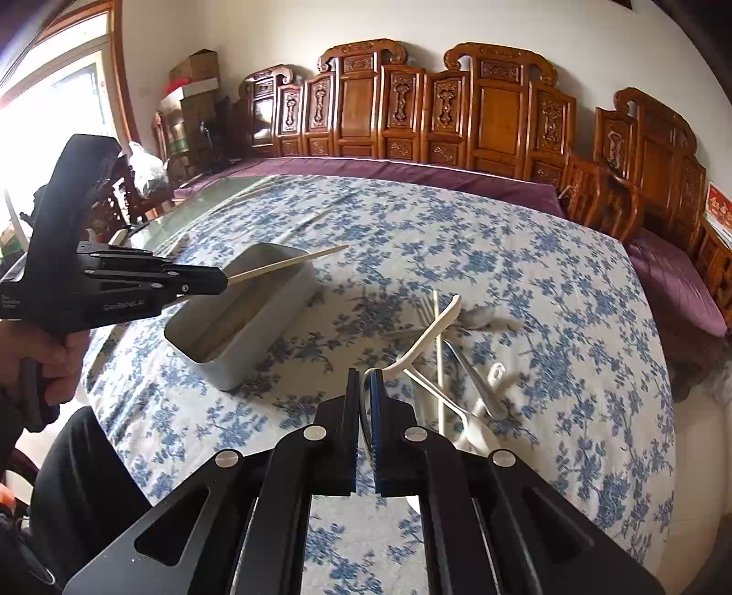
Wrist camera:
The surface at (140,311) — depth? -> 12.2 cm
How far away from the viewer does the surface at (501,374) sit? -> 27.2 cm
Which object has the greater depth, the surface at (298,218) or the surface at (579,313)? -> The surface at (298,218)
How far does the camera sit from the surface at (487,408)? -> 25.1 cm
